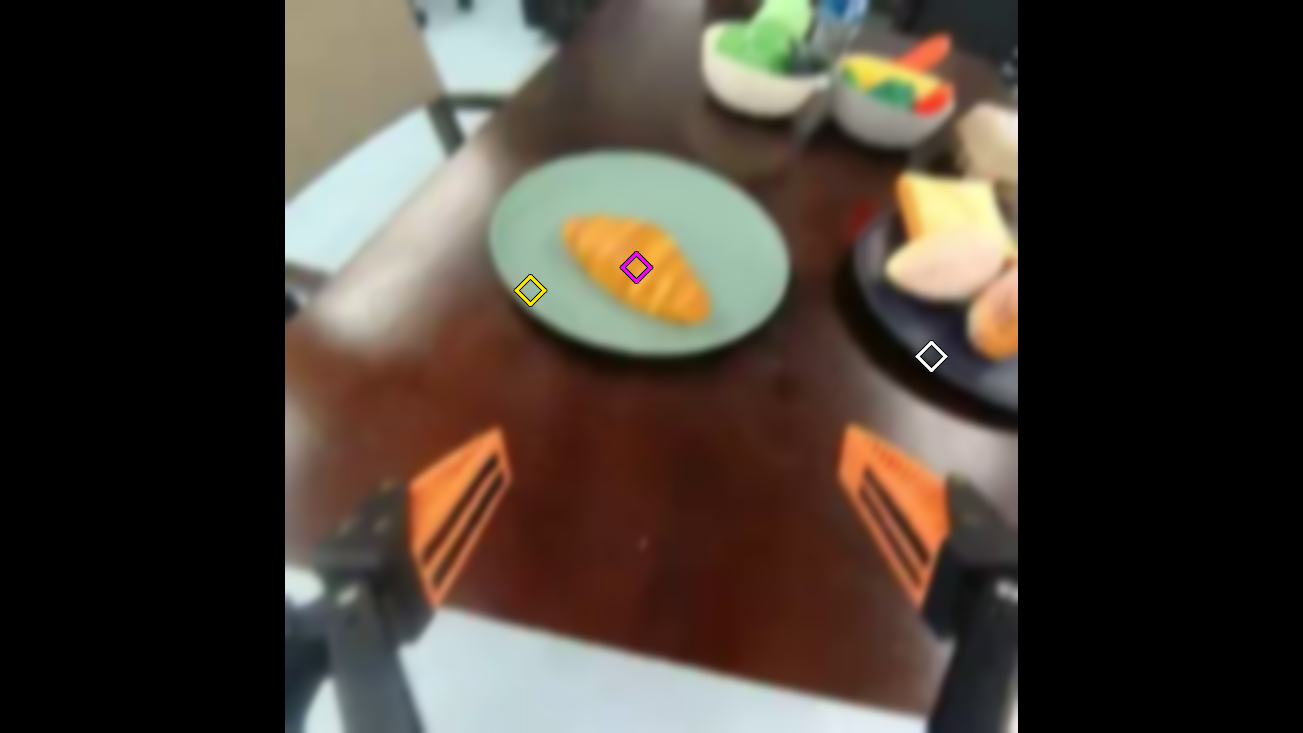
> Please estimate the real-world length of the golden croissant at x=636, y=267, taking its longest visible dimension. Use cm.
about 13.6 cm
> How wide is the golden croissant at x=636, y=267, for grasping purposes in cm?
about 6.7 cm
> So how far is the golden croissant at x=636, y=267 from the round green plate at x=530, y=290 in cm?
about 8.3 cm
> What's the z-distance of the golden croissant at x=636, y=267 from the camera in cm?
about 32.2 cm
